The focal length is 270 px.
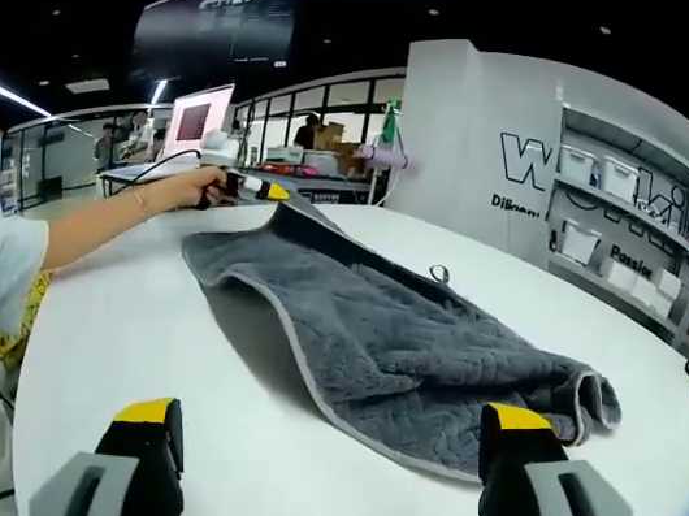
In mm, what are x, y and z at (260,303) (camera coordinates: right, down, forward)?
(-99, 53, 309)

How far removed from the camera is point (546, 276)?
2.276 ft

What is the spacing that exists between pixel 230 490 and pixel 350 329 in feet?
0.567

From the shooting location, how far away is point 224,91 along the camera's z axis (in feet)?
1.991

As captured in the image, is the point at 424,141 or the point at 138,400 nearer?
the point at 138,400

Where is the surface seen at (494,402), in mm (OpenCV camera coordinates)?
(133, 123, 188)

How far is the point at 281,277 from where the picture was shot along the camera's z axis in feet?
1.105

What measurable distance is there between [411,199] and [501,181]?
966 mm

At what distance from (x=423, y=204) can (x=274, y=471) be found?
2796 millimetres

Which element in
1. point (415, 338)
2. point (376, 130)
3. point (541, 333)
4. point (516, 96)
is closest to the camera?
point (415, 338)

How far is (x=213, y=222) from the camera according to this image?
1.990 feet

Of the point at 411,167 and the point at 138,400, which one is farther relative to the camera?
the point at 411,167

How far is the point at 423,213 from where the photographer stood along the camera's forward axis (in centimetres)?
272.4

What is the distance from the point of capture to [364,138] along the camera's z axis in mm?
3599

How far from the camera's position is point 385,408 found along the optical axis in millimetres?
185

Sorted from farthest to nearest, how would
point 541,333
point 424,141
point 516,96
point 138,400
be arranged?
point 424,141 > point 516,96 > point 541,333 > point 138,400

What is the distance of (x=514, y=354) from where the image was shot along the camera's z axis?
208 millimetres

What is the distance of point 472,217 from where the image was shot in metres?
2.436

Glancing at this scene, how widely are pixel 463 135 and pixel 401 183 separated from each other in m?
0.860

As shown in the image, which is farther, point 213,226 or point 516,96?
point 516,96

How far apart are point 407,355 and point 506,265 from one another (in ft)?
2.105

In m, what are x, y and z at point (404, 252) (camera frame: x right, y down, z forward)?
(0.137, -0.012, 0.612)

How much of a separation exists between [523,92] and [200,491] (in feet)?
9.909
